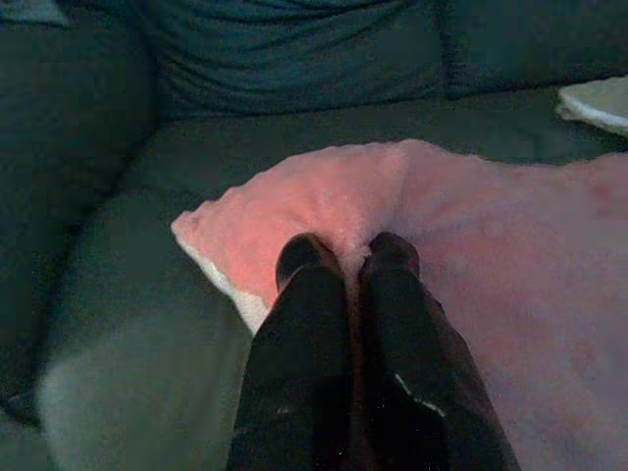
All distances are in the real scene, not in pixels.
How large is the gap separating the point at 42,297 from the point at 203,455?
6.02 inches

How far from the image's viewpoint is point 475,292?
0.10m

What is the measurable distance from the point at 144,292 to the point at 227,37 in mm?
469

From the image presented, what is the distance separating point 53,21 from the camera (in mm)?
466

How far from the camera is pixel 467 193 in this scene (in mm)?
126

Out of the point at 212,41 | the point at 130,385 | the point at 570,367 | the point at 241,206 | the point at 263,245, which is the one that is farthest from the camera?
the point at 212,41

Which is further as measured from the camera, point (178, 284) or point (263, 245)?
point (178, 284)

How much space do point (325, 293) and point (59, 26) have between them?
21.85 inches

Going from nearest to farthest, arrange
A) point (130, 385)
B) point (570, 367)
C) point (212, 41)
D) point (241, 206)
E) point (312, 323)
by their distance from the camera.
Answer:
point (312, 323) → point (570, 367) → point (241, 206) → point (130, 385) → point (212, 41)

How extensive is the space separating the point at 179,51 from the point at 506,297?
2.108ft

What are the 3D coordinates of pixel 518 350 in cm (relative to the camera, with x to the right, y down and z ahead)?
(4.6, 2.6, 9.1)

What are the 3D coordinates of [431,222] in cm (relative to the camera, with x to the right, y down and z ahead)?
(3.3, -0.4, 11.5)

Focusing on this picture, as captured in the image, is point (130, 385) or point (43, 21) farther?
point (43, 21)

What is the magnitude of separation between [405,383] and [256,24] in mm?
647

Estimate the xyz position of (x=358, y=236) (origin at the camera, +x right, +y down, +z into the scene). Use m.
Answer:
(0.010, 0.000, 0.091)

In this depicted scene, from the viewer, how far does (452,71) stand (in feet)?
2.38

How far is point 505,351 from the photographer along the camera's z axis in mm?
90

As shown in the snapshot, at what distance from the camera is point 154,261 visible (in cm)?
29.4

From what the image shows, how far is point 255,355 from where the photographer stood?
0.06 m

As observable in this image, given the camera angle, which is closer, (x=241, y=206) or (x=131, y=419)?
(x=241, y=206)

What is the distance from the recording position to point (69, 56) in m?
0.43

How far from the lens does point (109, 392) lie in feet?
0.86
